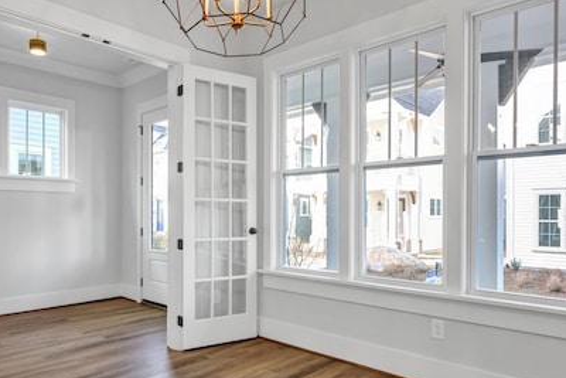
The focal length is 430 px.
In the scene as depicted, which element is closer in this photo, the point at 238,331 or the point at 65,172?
the point at 238,331

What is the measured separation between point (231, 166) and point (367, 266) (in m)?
1.40

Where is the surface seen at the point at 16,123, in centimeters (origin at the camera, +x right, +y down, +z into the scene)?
(-305, -75, 457)

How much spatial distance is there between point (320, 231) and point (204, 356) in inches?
53.9

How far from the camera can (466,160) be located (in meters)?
2.89

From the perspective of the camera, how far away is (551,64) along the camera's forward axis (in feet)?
8.89

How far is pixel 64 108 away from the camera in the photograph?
4953mm

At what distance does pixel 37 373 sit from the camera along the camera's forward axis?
2.75m

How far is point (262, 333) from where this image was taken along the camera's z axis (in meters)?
3.80

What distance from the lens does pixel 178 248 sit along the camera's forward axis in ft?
11.1

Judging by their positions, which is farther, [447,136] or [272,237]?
[272,237]

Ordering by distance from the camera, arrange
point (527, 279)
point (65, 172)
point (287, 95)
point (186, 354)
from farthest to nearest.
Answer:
point (65, 172)
point (287, 95)
point (186, 354)
point (527, 279)

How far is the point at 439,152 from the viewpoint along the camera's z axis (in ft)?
10.0

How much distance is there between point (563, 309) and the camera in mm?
2526

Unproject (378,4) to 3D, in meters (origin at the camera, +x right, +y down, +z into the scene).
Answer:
(0.66, -1.32, 3.30)

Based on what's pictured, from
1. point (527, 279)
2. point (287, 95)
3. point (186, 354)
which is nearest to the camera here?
point (527, 279)

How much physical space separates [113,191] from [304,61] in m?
3.17

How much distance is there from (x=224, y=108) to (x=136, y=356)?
2173 mm

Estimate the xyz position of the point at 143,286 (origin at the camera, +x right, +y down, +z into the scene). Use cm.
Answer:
(-174, 122, 512)

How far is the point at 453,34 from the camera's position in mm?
2951

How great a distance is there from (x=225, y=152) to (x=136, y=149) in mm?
2065

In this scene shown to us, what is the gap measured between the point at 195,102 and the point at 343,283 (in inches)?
73.2

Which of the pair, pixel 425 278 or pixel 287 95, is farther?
pixel 287 95
